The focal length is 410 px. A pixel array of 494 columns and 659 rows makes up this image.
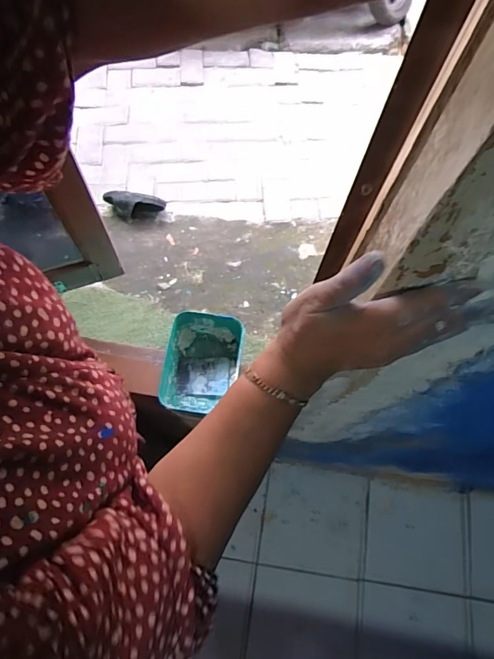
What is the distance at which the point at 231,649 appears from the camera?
1062 millimetres

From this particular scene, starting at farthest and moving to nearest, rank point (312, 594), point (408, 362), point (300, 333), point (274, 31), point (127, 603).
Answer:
point (274, 31) > point (312, 594) > point (408, 362) > point (300, 333) > point (127, 603)

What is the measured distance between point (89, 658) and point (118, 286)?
1.372m

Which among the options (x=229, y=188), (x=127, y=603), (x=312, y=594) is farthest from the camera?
(x=229, y=188)

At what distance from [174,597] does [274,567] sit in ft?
3.271

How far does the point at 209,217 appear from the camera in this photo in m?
1.625

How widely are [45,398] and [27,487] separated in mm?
65

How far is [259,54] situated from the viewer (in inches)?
80.09

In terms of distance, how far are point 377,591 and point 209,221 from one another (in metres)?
1.363

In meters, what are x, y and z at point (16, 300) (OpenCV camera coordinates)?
(-0.165, -0.020, 0.294)

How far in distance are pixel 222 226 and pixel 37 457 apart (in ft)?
4.731

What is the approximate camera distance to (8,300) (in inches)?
11.22

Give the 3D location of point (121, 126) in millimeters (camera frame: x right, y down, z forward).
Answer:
(-543, -879, 1808)

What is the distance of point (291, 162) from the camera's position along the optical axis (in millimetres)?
1775

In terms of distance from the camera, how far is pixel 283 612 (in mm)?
1103

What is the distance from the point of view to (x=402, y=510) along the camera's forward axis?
3.971 feet

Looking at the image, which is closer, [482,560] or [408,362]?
[408,362]

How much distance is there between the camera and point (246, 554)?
1143 mm

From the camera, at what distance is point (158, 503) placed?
0.312 metres

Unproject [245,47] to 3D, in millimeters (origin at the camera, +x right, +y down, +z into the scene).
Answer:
(-7, -1384, 2062)

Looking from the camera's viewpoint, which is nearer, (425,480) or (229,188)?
(425,480)

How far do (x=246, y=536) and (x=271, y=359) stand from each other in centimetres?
101.0

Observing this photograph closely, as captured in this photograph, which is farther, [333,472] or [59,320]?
[333,472]
